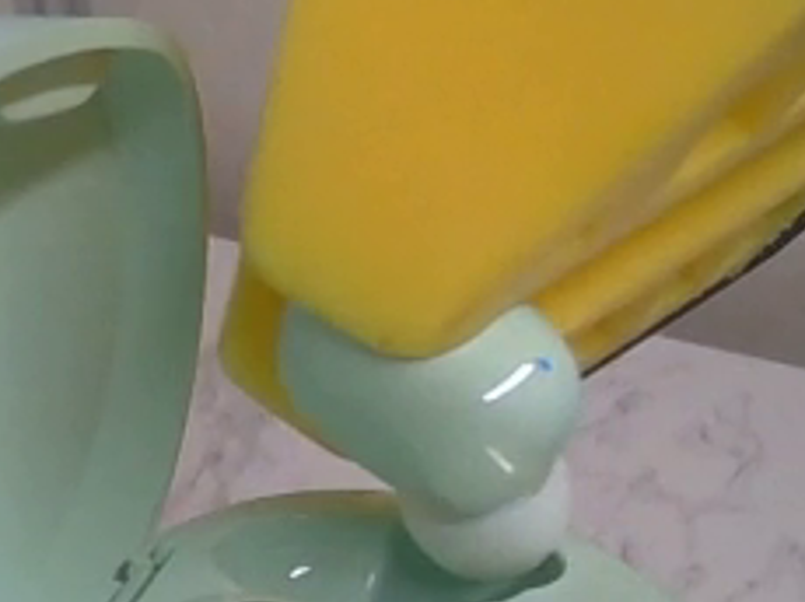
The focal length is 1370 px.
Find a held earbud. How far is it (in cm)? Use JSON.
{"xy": [453, 439], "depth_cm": 8.5}
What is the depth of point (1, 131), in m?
0.080
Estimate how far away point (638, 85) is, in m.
0.077
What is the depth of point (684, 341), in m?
0.709
